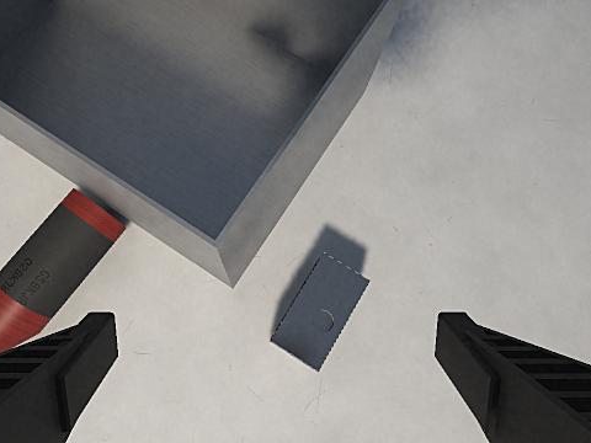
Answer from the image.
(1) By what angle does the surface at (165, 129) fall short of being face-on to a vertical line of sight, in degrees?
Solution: about 0 deg
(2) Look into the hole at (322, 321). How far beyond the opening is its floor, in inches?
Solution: about 0.2 in
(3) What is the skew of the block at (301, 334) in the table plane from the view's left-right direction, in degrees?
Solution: about 59 deg
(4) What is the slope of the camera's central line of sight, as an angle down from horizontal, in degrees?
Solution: about 74 deg
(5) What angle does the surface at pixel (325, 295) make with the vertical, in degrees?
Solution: about 90 deg
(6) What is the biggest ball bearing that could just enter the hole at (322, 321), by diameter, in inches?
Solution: about 0.7 in
